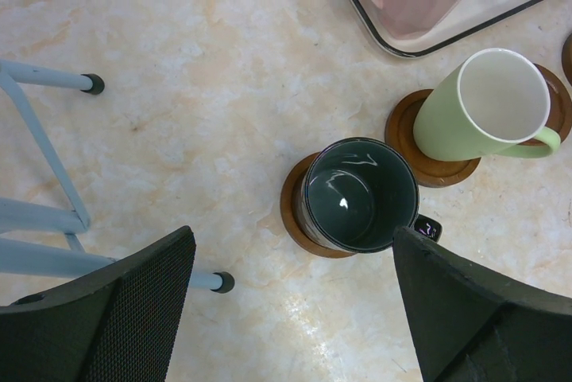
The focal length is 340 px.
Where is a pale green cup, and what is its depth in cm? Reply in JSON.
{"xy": [485, 109], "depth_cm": 32.9}
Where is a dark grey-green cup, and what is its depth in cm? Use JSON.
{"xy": [356, 199], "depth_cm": 35.1}
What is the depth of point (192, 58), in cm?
36.5
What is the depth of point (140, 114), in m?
0.349
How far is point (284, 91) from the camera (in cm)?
37.1
